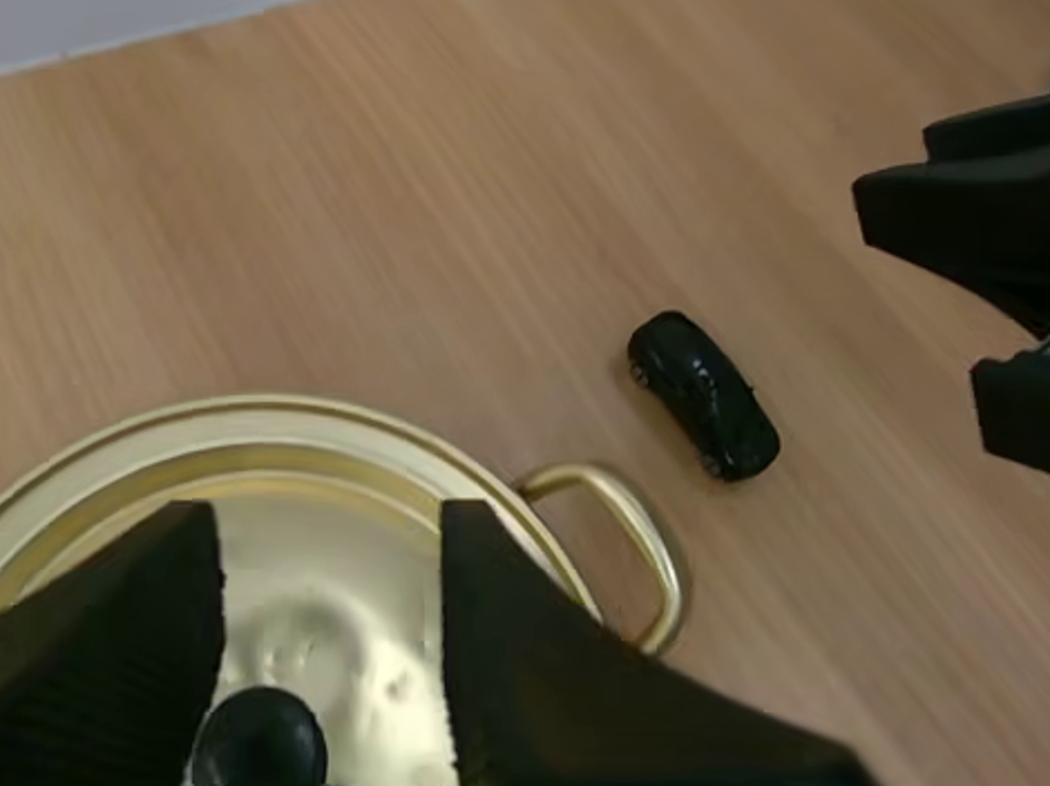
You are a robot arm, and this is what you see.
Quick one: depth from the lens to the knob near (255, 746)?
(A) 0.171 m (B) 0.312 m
A
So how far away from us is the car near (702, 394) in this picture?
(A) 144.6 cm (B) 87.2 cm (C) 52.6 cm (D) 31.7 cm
D
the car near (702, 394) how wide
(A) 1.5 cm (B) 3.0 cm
B
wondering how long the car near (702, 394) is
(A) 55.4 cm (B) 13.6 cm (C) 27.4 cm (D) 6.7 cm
D
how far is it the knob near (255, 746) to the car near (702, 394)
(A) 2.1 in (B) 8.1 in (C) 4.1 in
B
